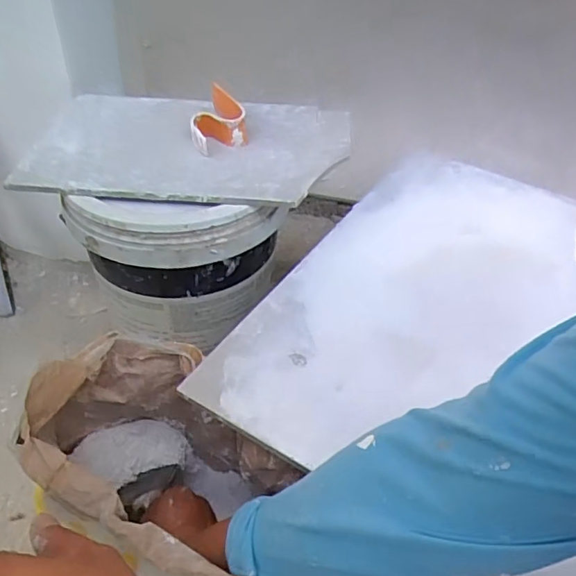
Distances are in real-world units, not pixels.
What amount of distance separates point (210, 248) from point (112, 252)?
0.393 ft

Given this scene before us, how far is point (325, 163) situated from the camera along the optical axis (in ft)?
2.353

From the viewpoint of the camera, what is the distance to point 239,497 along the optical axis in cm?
70.2

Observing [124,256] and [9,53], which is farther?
[9,53]

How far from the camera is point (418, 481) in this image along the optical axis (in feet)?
1.021

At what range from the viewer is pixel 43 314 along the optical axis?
105.4cm

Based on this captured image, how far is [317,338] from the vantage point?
0.573 metres

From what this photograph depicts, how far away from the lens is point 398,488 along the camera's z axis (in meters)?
0.322

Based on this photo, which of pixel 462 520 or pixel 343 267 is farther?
pixel 343 267

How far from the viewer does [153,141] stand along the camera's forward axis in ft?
2.409

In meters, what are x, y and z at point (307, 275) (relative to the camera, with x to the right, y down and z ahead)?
(0.023, -0.015, 0.643)

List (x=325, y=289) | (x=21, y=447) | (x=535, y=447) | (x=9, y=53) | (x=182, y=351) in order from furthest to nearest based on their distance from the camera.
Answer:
(x=9, y=53), (x=325, y=289), (x=182, y=351), (x=21, y=447), (x=535, y=447)

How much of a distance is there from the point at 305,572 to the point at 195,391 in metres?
0.193

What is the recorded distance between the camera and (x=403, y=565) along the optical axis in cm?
31.9

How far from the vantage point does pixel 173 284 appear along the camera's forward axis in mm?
697

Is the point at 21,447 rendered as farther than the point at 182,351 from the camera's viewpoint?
No

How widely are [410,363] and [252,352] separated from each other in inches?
6.73

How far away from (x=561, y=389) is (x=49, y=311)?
1.006m

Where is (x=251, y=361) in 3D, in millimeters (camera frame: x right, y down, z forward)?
(-36, 73, 538)

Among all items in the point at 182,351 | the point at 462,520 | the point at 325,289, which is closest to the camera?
the point at 462,520

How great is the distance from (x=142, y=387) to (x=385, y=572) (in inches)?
12.41

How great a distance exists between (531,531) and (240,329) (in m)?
0.351

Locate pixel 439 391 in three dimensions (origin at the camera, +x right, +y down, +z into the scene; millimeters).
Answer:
(156, 106, 554)
